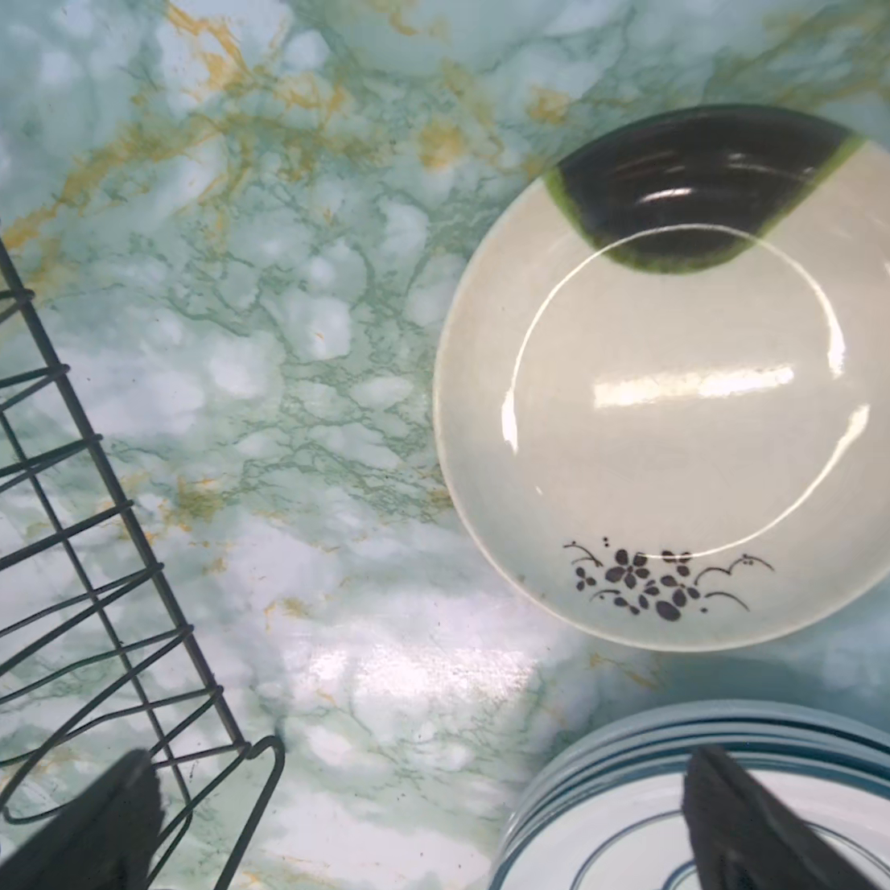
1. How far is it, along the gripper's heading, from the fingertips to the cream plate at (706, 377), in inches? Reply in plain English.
Measured along the approach axis, the fingertips are short of the cream plate at (706, 377) by 4.1 inches.
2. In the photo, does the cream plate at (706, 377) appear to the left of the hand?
No.
